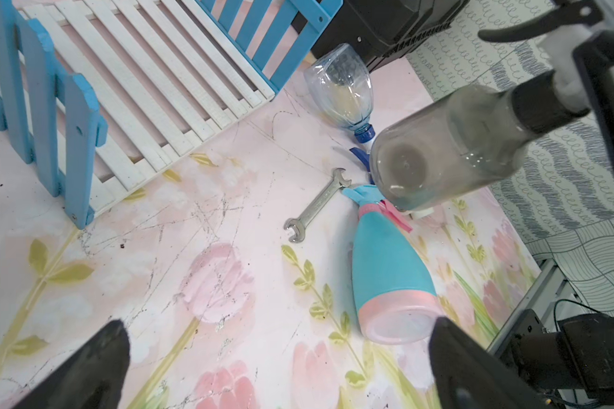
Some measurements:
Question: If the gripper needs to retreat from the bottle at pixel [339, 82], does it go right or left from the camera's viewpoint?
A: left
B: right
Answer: A

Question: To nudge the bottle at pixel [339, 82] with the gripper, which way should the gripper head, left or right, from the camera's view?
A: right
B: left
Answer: A

